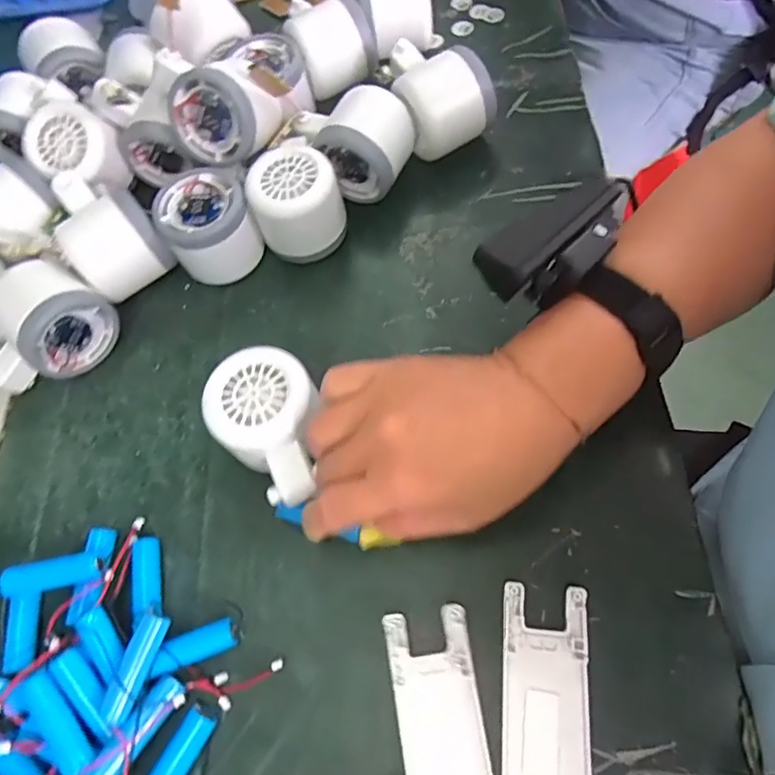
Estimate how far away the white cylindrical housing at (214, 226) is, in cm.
37.7
